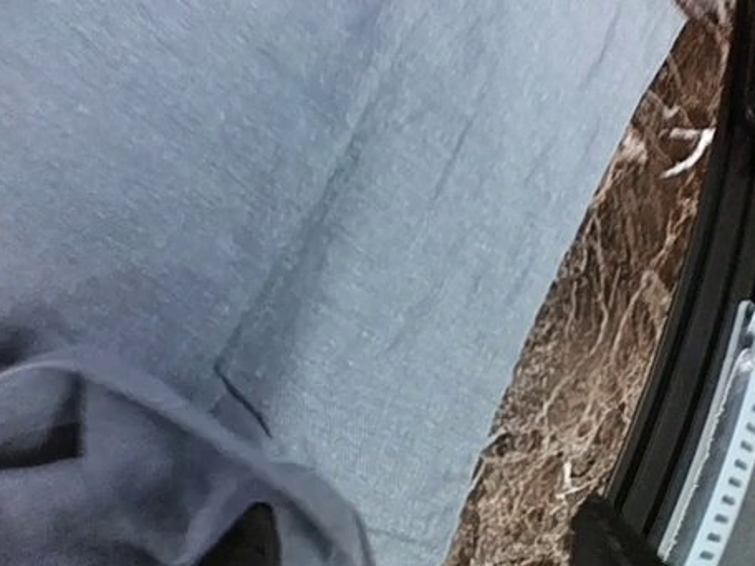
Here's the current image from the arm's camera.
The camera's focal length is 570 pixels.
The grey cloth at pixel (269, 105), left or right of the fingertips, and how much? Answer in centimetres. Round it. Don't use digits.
four centimetres to the left
